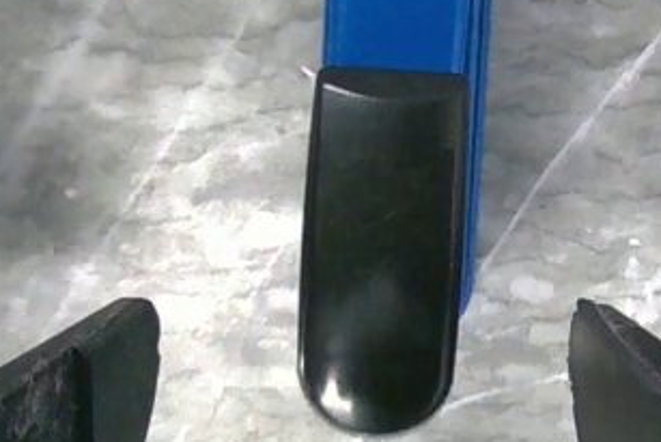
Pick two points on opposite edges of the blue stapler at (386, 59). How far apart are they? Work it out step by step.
Actual span ≈ 2.7 cm
Edge pixels: (324, 56), (485, 66)
Apparent span = sqrt((485 - 324)^2 + (66 - 56)^2) = 161 px
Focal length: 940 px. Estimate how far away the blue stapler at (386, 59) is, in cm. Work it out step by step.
Distance from the camera = focal length * actual span / apparent span = 940 * 2.7 / 161 = 15.8 cm
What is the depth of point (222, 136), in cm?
21.2
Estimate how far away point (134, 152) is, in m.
0.214
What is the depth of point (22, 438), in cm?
9.9
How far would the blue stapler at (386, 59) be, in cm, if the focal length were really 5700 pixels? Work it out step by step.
Distance from the camera = focal length * actual span / apparent span = 5700 * 2.7 / 161 = 95.6 cm
